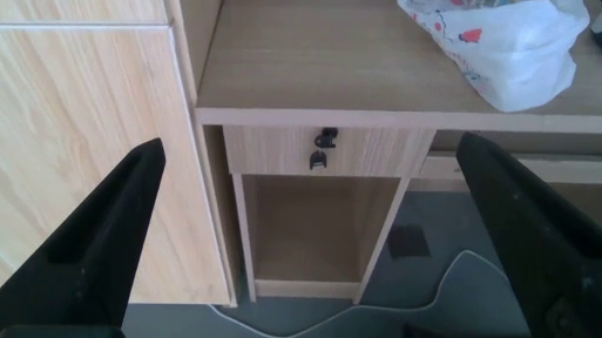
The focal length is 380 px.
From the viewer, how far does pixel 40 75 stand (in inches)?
16.88

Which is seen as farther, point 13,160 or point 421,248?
point 421,248

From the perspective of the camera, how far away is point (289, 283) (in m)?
0.966

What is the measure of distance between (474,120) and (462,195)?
0.843 metres

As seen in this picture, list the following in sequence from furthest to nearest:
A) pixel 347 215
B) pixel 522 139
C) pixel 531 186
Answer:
pixel 347 215, pixel 522 139, pixel 531 186

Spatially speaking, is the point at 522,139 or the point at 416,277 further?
the point at 416,277

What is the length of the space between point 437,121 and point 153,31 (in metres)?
0.350

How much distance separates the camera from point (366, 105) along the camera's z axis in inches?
19.25

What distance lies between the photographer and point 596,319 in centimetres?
7.8

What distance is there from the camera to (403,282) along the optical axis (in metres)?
1.093

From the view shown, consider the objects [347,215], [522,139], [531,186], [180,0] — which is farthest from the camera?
[347,215]

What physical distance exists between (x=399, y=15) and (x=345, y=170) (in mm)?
266

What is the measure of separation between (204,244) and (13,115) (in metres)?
0.388

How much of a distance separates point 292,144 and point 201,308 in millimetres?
701

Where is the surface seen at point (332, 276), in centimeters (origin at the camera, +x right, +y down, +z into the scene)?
(7.6, 26.7, 97.0)

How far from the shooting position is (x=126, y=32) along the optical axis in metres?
0.390

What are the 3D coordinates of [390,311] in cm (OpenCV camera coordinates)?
(23.4, 37.9, 104.7)

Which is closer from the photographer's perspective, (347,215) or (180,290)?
(180,290)

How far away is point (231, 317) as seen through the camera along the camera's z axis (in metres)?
1.027

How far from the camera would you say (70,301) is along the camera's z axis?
0.232ft

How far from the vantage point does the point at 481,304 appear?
106.9 cm

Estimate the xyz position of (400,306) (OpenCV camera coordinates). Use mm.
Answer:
(264, 369, 1054)

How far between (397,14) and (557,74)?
24.9 cm
